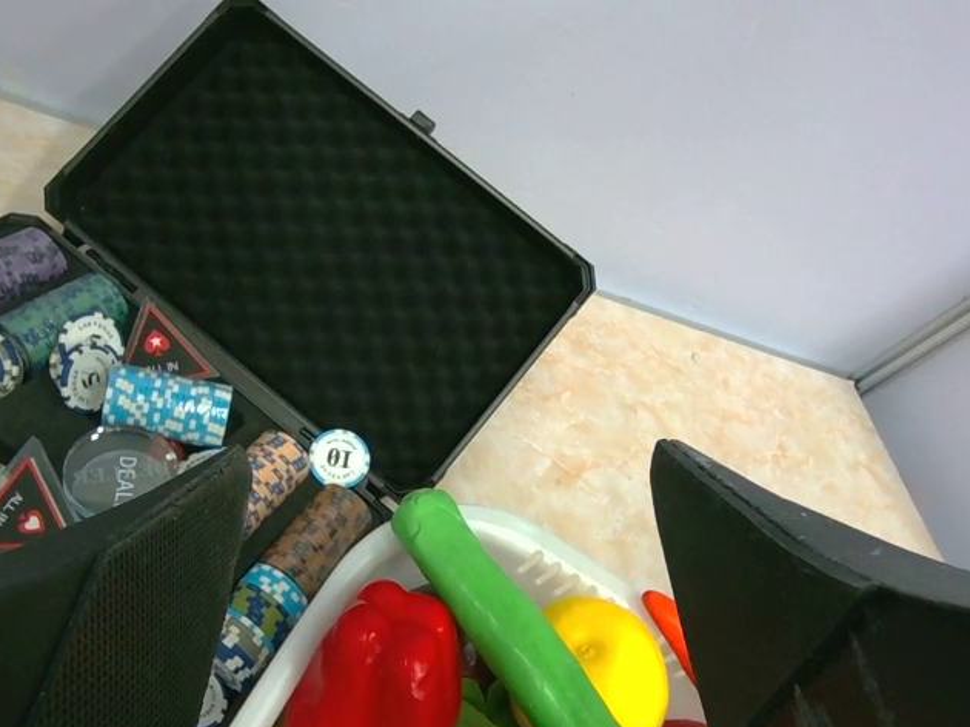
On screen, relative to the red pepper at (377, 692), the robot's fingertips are higher.
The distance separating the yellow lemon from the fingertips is 7.9 inches.
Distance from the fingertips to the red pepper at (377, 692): 5.9 inches.
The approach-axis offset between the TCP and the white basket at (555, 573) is 2.5 inches.
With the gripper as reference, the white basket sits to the right.
